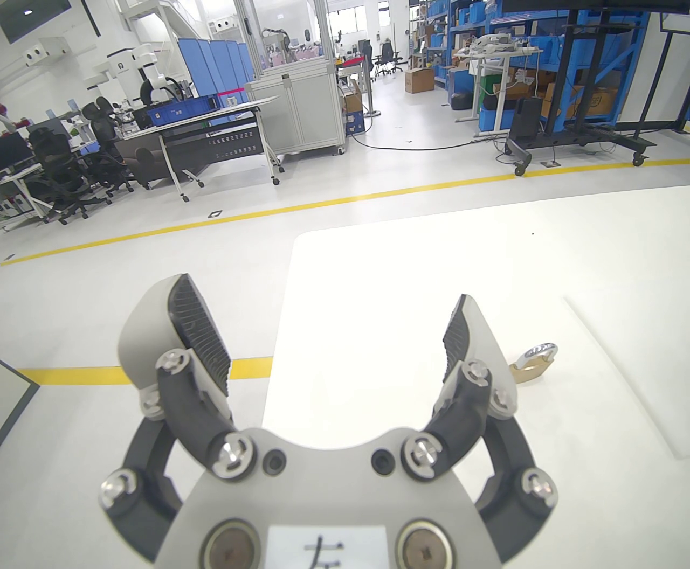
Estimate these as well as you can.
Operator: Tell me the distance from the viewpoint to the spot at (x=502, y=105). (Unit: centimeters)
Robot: 249.3
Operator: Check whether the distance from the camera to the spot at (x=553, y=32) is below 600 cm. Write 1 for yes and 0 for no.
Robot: 1
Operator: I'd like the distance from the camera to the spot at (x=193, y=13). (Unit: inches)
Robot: 218.0
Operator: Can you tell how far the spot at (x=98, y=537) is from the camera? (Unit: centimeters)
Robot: 82.6
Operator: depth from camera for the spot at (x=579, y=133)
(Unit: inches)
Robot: 80.5
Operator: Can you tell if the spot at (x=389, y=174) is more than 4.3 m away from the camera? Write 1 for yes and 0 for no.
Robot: 0
